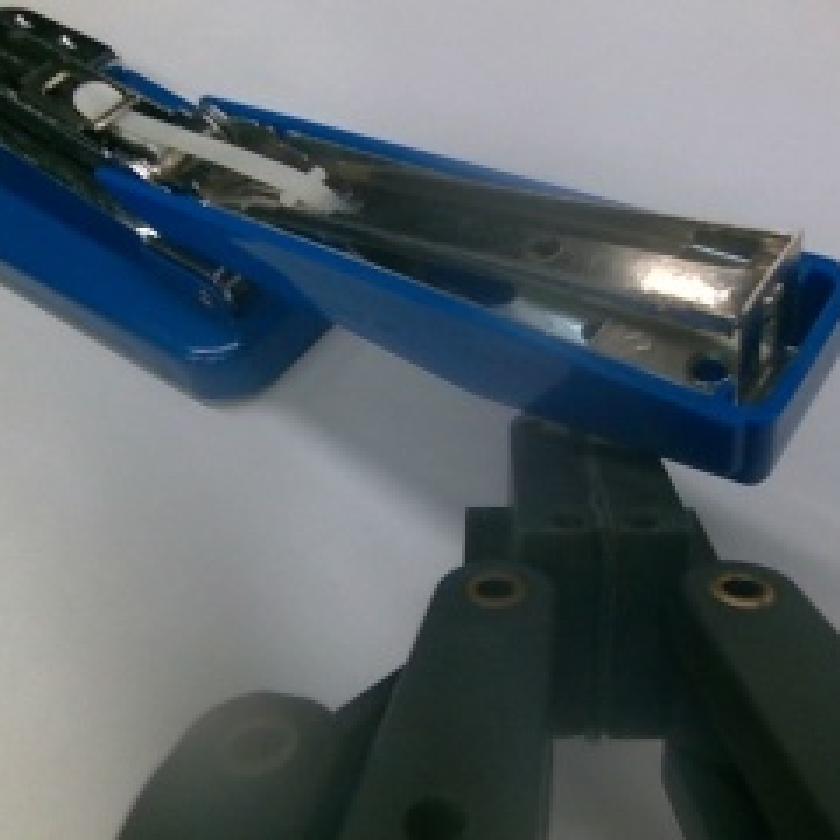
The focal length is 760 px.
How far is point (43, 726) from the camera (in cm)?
10.5
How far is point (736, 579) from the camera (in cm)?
7.1
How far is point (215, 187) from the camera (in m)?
0.121
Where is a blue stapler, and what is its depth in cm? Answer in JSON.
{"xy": [211, 225], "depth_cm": 11.5}
